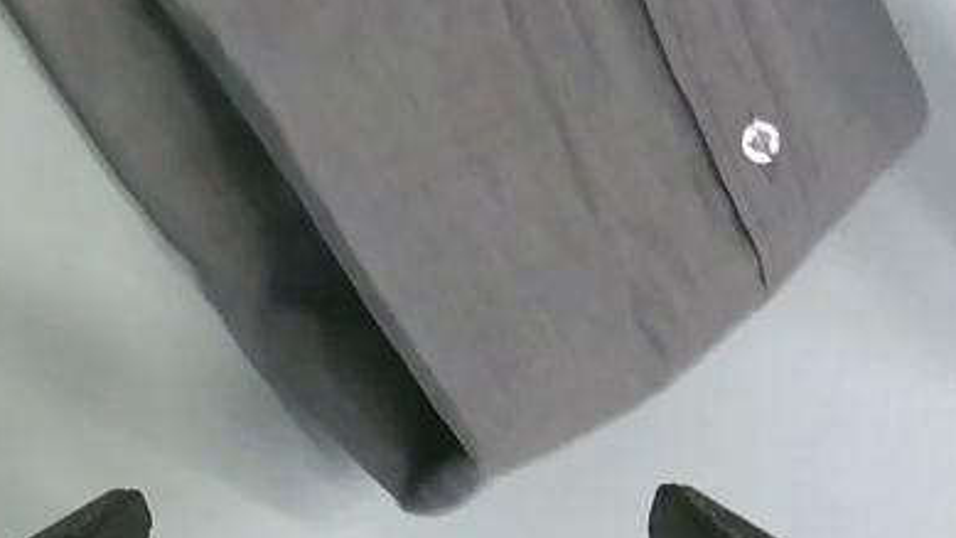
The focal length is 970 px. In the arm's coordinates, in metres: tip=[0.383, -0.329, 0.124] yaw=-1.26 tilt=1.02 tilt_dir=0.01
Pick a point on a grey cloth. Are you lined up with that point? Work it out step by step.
Grey cloth: pixel (428, 62)
Spot straight below the gripper: (216, 478)
Gap right in the picture ≈ 0.049 m
Gap up in the picture ≈ 0.107 m
Picture right, in the arm's axes = (cos(yaw), sin(yaw)) = (cos(-1.26), sin(-1.26)) = (0.306, -0.952)
Picture up, in the arm's axes = (-sin(yaw), cos(yaw)) = (0.952, 0.306)
Move = gap right · picture right + gap up · picture up = 0.049 · (0.306, -0.952) + 0.107 · (0.952, 0.306) = (0.117, -0.014) m
Target = tip + move = (0.383, -0.329) + (0.117, -0.014) = (0.500, -0.343) m
Distance to move = √(0.117² + (-0.014)²) = 0.118 m
Lined up (within 0.02 m)? 0.118 ≥ 0.02, so no
